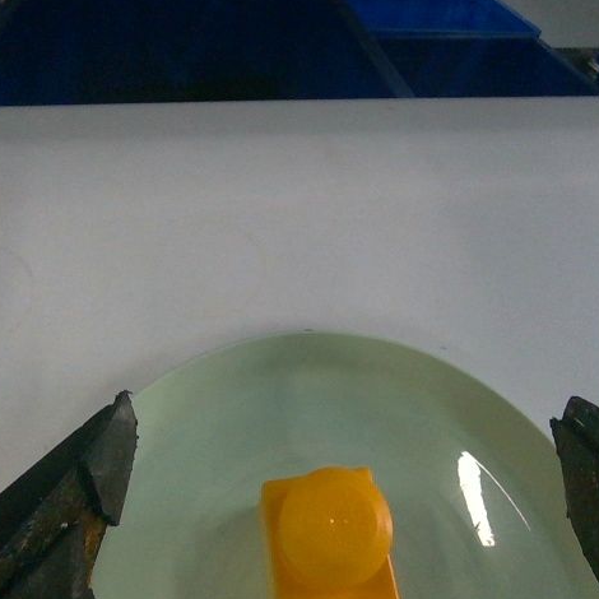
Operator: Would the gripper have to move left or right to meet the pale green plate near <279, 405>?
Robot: left
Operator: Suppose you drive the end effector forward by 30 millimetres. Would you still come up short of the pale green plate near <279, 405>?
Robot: yep
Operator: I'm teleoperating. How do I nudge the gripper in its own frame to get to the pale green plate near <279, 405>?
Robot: 16 millimetres to the left, then 57 millimetres down, then 71 millimetres forward
